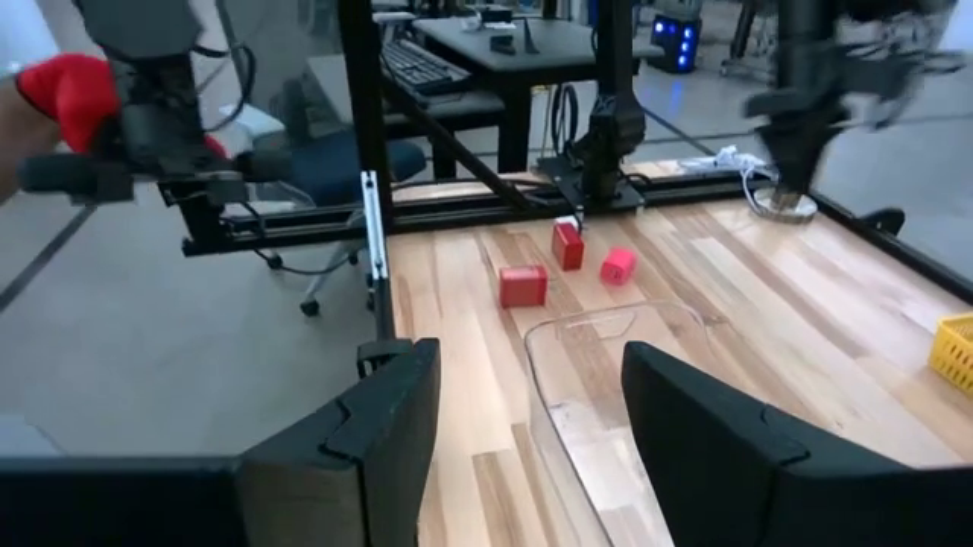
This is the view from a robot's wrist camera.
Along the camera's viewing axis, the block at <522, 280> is 60.5 cm out.
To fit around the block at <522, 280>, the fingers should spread 5.6 cm.
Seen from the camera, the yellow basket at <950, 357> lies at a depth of 52.0 cm.
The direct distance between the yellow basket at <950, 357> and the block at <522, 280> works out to 46.6 cm.
